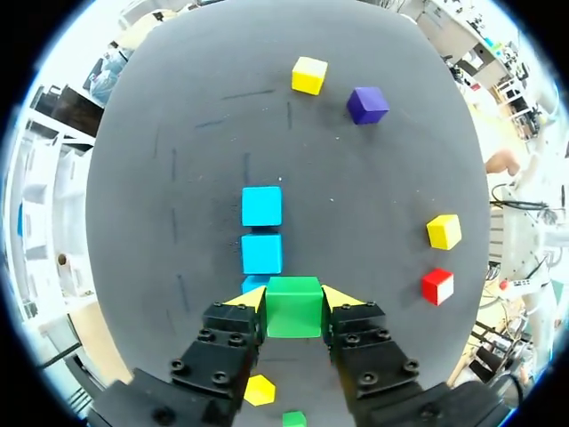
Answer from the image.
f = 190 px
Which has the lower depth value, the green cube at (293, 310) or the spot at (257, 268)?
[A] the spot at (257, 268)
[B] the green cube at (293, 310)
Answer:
[B] the green cube at (293, 310)
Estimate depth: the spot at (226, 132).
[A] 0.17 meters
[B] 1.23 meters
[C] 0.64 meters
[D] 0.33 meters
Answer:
[A] 0.17 meters
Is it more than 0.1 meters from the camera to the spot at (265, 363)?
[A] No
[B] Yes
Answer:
[B] Yes
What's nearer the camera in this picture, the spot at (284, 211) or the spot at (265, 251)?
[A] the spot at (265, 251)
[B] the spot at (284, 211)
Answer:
[A] the spot at (265, 251)
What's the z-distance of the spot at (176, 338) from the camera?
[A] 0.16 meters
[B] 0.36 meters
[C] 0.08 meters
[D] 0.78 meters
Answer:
[A] 0.16 meters
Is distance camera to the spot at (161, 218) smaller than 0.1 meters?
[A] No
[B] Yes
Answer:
[A] No
